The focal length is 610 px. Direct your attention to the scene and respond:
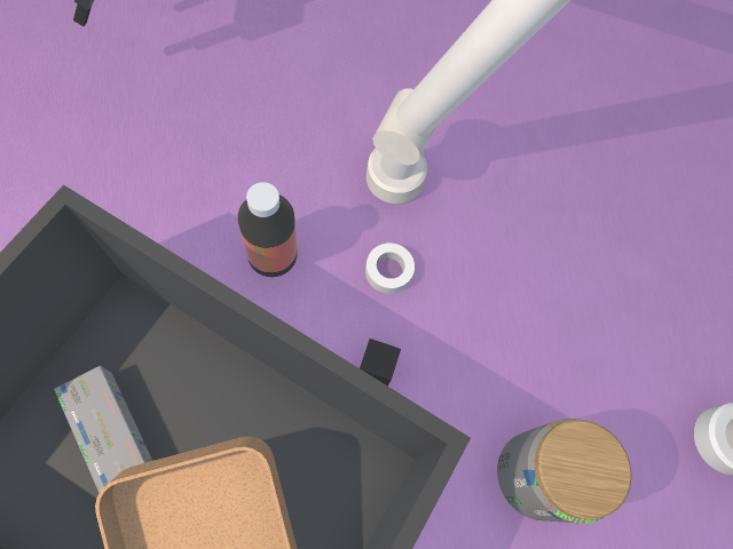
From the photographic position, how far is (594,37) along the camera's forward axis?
2.792 feet

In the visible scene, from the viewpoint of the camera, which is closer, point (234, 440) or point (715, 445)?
point (234, 440)

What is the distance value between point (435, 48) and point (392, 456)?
532 mm

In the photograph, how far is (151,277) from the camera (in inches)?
23.11

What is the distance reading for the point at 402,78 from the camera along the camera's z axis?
80.0cm

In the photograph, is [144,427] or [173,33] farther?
[173,33]

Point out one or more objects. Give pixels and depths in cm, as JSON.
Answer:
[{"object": "block", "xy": [380, 360], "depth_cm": 63.0}, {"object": "bottle", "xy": [268, 230], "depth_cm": 59.0}, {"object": "jar", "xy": [565, 472], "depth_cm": 51.9}]

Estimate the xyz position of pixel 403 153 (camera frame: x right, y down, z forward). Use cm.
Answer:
(3.9, -12.5, 63.6)

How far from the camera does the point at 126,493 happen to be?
0.534 m

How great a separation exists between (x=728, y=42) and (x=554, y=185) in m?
0.369

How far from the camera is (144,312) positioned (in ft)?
2.168

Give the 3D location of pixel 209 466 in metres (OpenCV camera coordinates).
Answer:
(-0.138, 0.169, 0.539)

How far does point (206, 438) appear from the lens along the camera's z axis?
620 mm

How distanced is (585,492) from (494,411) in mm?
154

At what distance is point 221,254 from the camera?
27.34 inches

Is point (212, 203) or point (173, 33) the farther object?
point (173, 33)

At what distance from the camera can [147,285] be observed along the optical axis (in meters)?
0.646

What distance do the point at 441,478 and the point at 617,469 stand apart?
6.66 inches
